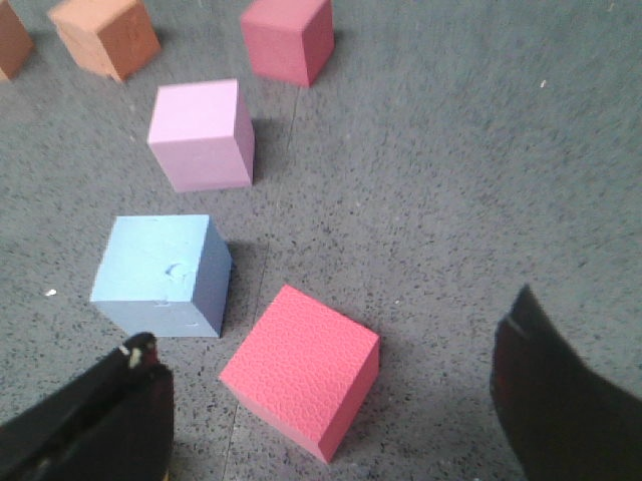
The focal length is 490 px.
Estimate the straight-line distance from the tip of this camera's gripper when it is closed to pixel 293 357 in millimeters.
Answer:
142

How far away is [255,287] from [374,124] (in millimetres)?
177

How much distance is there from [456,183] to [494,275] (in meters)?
0.08

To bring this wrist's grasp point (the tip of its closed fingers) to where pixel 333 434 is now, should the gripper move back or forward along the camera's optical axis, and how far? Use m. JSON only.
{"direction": "forward", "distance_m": 0.138}

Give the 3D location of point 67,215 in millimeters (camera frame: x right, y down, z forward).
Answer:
(-200, -10, 399)

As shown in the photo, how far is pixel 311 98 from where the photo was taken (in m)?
0.45

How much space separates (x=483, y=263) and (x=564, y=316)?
0.193 feet

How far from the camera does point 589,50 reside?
1.476 feet

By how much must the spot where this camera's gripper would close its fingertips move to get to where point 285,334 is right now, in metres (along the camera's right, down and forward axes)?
(-0.020, 0.024, 0.145)

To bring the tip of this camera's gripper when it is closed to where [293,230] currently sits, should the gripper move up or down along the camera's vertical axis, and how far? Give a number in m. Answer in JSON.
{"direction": "up", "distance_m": 0.030}

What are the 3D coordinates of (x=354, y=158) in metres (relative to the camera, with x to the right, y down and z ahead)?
(0.030, -0.058, 0.405)

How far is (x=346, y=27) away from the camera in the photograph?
1.652 feet

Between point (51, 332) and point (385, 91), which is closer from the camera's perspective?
point (51, 332)

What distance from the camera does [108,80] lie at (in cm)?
49.0

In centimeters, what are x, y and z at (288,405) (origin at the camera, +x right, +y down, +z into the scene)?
(-1.4, 8.6, 24.1)

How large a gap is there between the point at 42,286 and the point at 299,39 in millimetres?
278

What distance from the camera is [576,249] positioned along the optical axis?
13.41 inches

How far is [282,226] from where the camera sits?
0.37 metres

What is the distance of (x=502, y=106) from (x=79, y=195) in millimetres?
361

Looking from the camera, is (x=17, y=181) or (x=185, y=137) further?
(x=17, y=181)

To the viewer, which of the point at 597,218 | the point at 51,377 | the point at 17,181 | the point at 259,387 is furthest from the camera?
the point at 17,181

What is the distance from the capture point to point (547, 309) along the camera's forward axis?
31.9 centimetres

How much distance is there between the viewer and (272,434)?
0.29 meters

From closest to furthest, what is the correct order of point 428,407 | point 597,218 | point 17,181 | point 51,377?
point 428,407
point 51,377
point 597,218
point 17,181

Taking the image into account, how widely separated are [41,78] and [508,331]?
537mm

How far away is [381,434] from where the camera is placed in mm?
287
